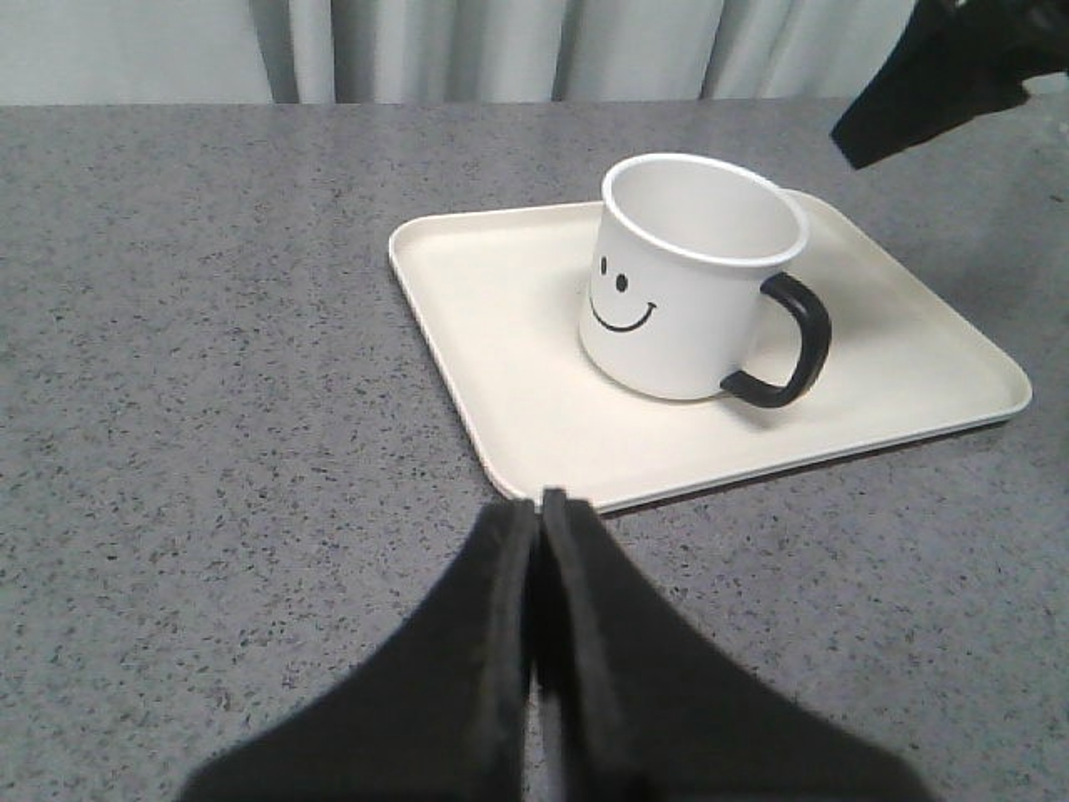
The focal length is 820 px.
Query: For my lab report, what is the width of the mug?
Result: Around 97 mm
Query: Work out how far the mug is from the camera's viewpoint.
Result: Around 411 mm
